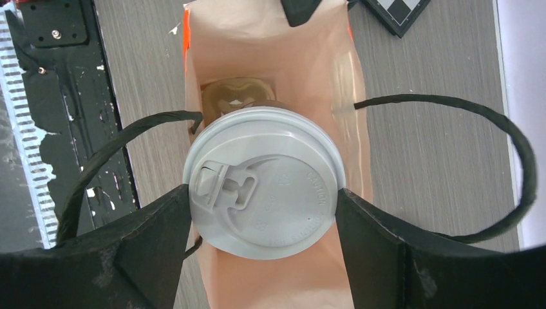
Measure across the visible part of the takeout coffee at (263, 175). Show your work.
Real size: about 8.3 cm
Edge pixels: (247, 108), (283, 257)
Size in pixels = sqrt((283 - 247)^2 + (257 - 108)^2) = 153 px
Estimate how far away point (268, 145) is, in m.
0.129
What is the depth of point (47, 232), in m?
0.386
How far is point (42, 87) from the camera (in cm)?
37.4
